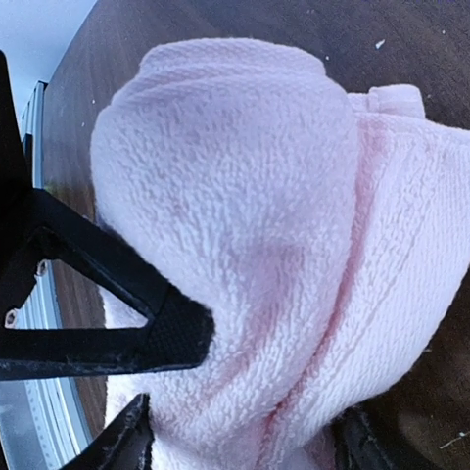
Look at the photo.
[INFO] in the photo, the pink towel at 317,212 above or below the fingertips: above
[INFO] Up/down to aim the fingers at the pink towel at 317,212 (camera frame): up
